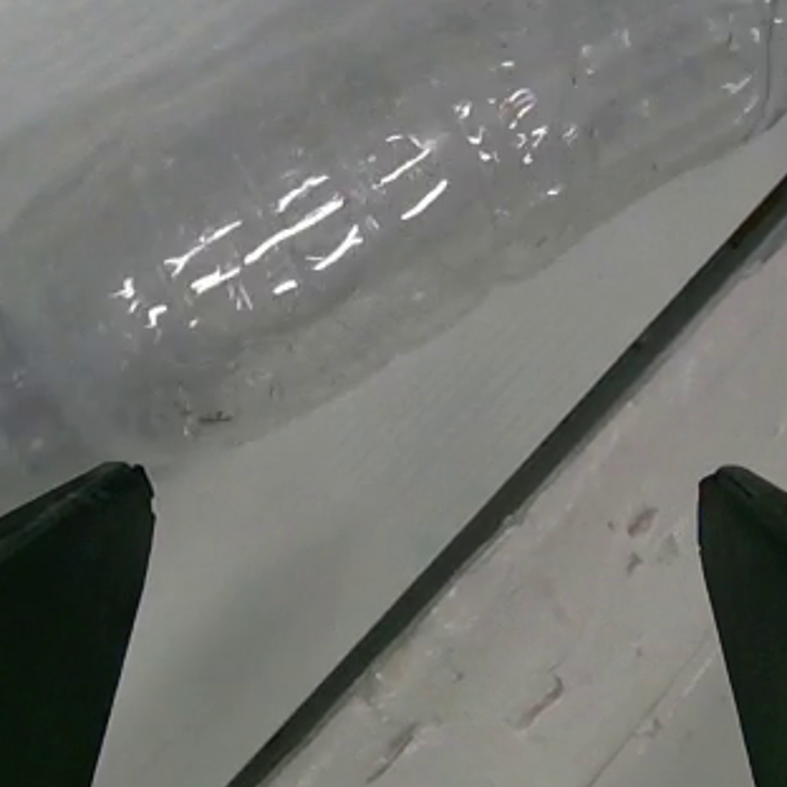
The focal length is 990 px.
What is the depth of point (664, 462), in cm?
29.7
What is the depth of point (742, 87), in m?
0.30
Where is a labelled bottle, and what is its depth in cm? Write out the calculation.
Position in the image: (273, 228)
Edges: (245, 67), (389, 356)
Size in pixels = √((389 - 245)² + (356 - 67)²) = 323 px
Physical size ≈ 7.5 cm
Depth = focal length · physical size / size in pixels = 990 · 7.5 / 323 = 23.0 cm
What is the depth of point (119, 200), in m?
0.21
